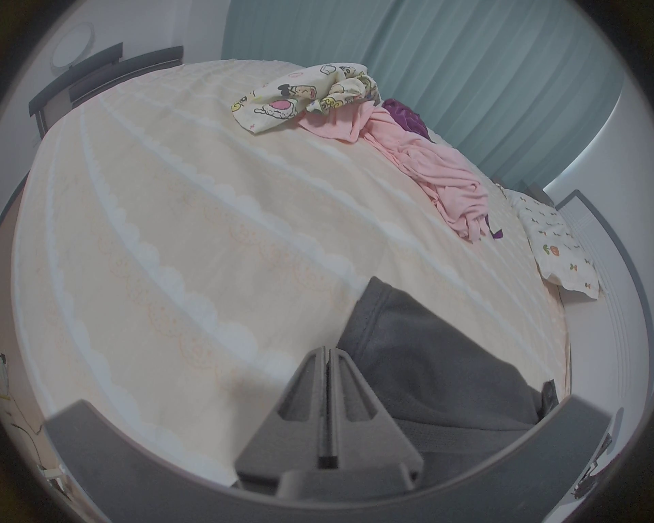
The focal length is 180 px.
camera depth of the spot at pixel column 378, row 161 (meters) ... 0.25
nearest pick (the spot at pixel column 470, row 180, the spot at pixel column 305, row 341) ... spot at pixel column 305, row 341
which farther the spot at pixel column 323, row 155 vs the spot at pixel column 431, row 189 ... spot at pixel column 431, row 189
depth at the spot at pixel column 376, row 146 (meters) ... 0.27
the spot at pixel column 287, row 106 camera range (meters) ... 0.19
